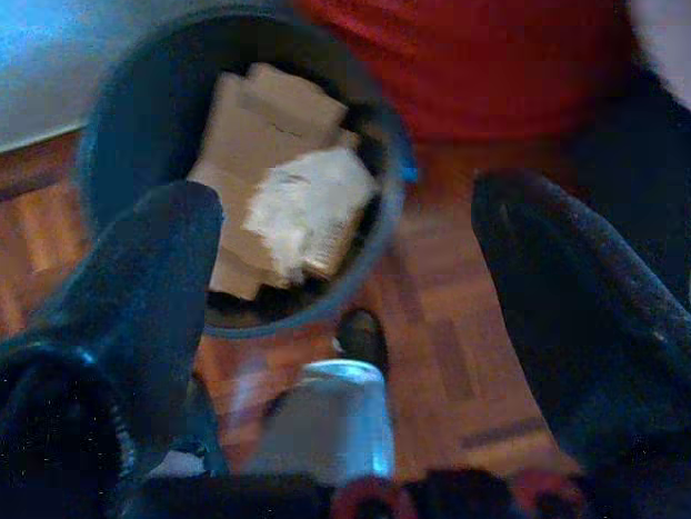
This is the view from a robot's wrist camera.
Question: From the camera's point of view, is the crumpled white paper at (309,207) more than 30 cm away? True or false?
Answer: True

Question: the round black bin at (124,111) further than 28 cm from cam
True or false?
Answer: True

Question: What's the camera depth reading for the point at (223,350)? Report lengths in centimeters. Round it.
Answer: 67 cm

Question: Which one is more in the foreground, the point at (261,146) or the point at (604,376)?
Answer: The point at (604,376)

Question: Give me the range from the camera to the point at (224,292). Report lengths in centimeters. Round it.
Answer: 46 cm

Question: What distance separates the crumpled white paper at (309,207) from the point at (116,125)? Report lengths in centimeters. Round it.
Answer: 20 cm

